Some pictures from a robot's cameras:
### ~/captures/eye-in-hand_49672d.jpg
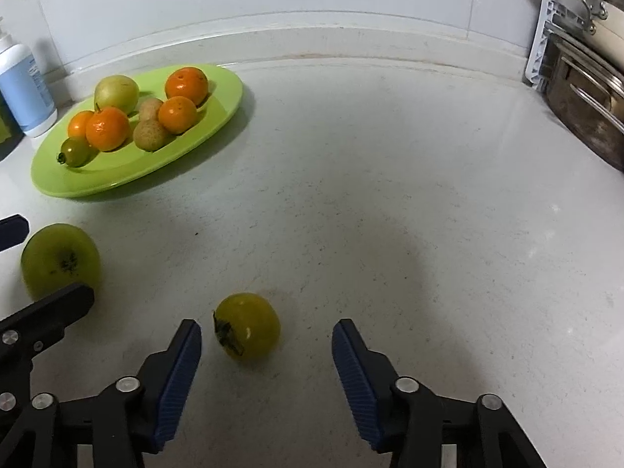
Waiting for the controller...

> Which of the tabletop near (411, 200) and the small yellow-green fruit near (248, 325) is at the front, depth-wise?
The small yellow-green fruit.
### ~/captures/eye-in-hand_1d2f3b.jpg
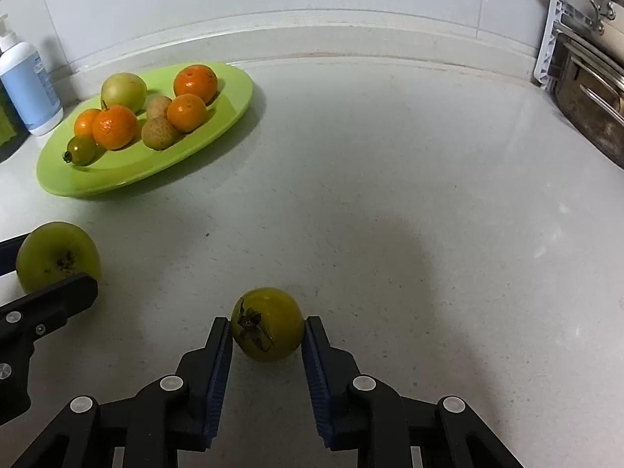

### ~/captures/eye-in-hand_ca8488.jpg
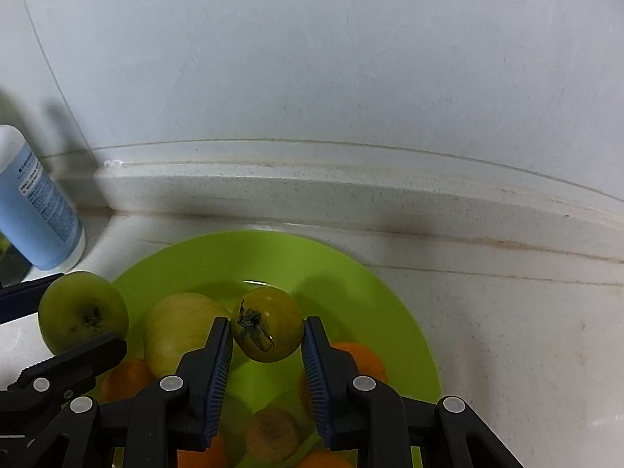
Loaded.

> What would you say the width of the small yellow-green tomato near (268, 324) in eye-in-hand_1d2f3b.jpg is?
About 2.7 centimetres.
